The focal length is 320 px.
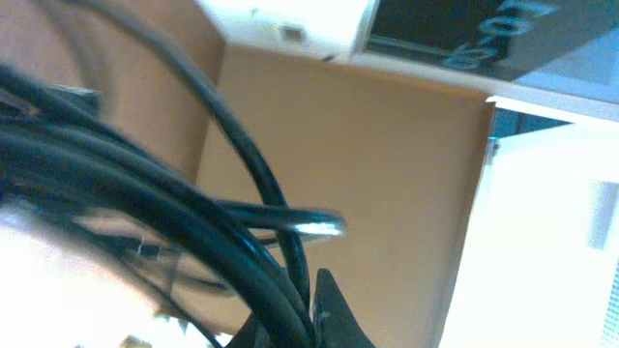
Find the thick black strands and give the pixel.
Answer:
(193, 209)

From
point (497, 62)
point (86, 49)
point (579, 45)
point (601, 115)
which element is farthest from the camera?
point (601, 115)

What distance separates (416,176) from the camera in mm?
893

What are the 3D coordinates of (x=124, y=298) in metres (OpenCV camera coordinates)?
(-0.400, 0.264, 0.667)

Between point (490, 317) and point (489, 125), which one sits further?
point (490, 317)

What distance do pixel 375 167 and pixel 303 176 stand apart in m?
0.209

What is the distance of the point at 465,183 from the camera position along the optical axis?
2.902 feet

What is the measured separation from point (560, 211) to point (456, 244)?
1086mm

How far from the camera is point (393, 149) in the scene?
89.7cm

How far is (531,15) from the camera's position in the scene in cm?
58.7

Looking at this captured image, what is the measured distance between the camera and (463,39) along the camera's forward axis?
709 mm

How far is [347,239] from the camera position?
0.898 meters

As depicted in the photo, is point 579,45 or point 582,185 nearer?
point 579,45

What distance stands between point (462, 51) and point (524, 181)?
116.2cm

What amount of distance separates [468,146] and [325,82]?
446mm

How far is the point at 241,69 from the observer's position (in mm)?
928

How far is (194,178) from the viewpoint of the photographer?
90.1 centimetres

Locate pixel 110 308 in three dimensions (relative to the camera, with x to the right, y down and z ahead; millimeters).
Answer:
(-405, 271, 628)
